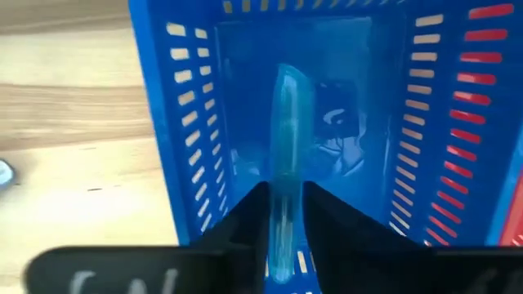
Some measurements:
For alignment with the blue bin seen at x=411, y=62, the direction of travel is right.
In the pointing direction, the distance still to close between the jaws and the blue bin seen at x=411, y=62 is 3.1 centimeters.
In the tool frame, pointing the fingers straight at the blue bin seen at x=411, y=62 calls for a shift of 5.8 centimeters right and 5.2 centimeters up.
